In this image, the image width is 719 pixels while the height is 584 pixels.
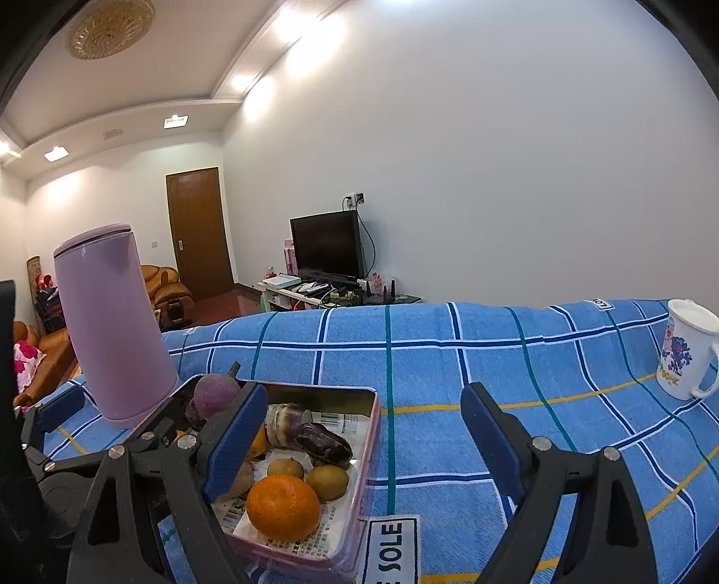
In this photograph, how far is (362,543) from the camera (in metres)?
0.130

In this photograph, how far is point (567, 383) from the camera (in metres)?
0.241

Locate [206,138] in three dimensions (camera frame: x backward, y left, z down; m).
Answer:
(-3.286, 2.539, -2.761)

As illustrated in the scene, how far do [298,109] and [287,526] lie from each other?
8.744 ft

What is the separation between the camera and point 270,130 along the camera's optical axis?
92.01 inches

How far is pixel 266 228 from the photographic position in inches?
113.50

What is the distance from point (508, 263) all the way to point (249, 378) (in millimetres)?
1242

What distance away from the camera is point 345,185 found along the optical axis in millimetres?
1814

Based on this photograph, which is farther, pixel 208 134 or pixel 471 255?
pixel 208 134

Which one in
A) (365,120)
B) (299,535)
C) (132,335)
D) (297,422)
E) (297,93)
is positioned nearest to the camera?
(299,535)

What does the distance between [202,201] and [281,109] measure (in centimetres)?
223.9

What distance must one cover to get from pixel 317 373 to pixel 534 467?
0.254 meters

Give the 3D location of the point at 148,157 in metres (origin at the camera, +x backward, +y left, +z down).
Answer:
(-2.734, 3.239, -2.300)

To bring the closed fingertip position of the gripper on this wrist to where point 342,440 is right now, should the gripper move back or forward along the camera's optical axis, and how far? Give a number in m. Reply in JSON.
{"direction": "forward", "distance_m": 0.056}

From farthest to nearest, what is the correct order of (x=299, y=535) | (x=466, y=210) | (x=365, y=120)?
1. (x=365, y=120)
2. (x=466, y=210)
3. (x=299, y=535)

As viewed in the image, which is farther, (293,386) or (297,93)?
(297,93)

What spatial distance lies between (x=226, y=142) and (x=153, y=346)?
14.456 ft

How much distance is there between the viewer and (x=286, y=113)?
2069mm

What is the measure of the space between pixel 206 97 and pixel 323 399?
13.430ft

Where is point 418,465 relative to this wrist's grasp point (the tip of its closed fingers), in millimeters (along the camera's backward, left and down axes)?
(-60, -42, 86)

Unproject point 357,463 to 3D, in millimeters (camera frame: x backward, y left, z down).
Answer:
(-196, 4, 123)

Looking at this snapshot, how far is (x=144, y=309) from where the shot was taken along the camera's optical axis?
0.847 ft

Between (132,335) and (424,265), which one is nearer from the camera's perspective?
(132,335)

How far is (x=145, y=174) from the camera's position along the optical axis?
277.5 cm

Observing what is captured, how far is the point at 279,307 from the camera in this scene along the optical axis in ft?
7.612

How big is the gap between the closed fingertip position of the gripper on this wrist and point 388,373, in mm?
163

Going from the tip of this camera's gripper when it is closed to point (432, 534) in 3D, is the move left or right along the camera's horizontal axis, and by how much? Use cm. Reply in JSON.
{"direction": "right", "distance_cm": 4.3}
